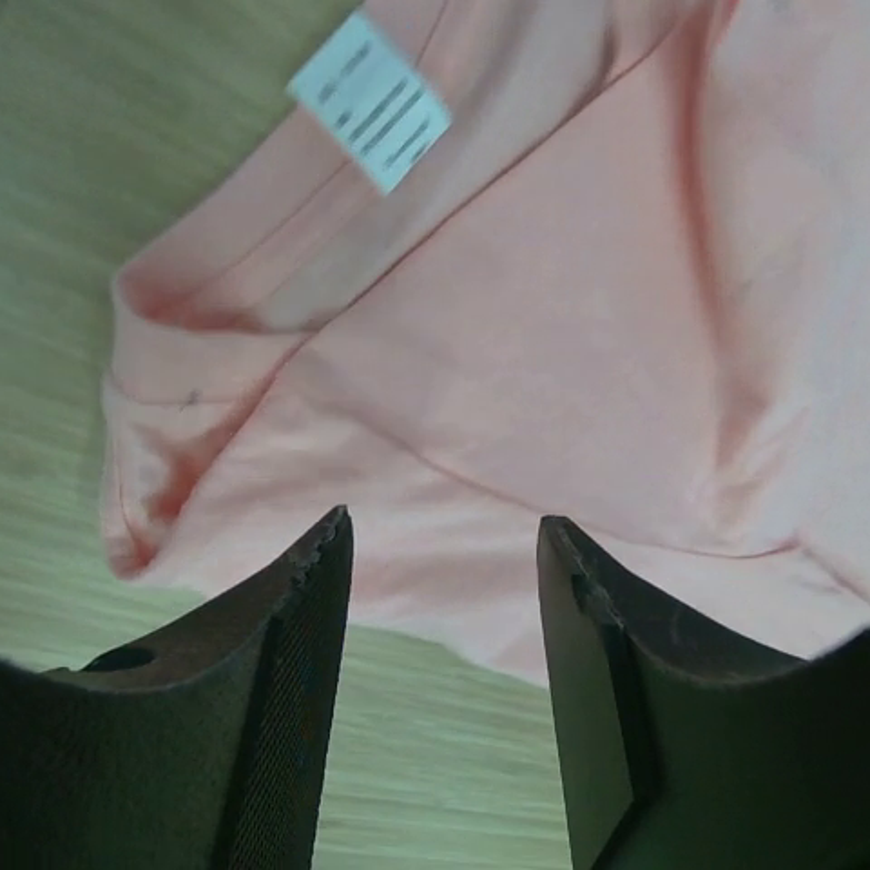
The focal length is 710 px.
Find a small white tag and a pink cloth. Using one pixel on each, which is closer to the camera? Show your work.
Small white tag: at (385, 116), depth ≈ 17.0 cm
Pink cloth: at (700, 298), depth ≈ 23.0 cm
Comparison: 17.0 < 23.0
Closer to the camera: small white tag
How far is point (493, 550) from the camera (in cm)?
24.3
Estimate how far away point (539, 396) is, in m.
0.224
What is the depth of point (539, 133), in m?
0.191
